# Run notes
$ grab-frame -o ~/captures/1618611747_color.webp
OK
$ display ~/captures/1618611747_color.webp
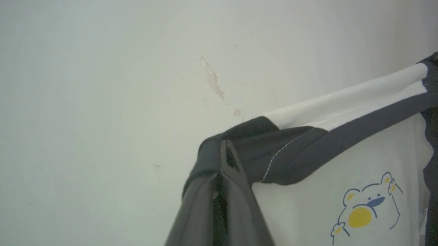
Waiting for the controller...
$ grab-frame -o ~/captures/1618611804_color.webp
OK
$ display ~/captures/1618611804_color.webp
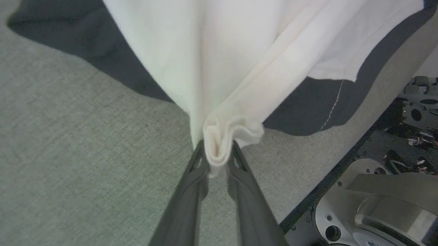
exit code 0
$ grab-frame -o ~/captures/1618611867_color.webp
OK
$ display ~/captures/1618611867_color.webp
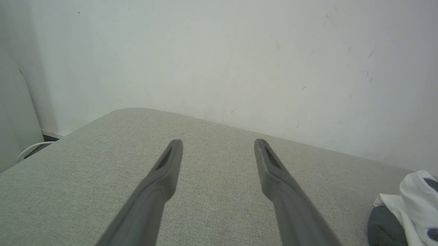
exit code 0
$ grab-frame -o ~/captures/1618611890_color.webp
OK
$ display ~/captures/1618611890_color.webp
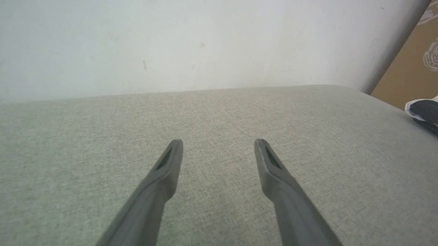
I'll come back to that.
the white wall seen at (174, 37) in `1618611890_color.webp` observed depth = 35.6 centimetres
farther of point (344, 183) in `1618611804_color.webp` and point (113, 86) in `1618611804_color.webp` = point (344, 183) in `1618611804_color.webp`
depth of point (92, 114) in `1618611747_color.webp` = 29.3 centimetres
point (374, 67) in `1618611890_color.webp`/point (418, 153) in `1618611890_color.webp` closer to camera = point (418, 153) in `1618611890_color.webp`
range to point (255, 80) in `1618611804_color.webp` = 12.6 centimetres
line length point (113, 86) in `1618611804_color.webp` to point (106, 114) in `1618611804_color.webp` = 1.8 centimetres
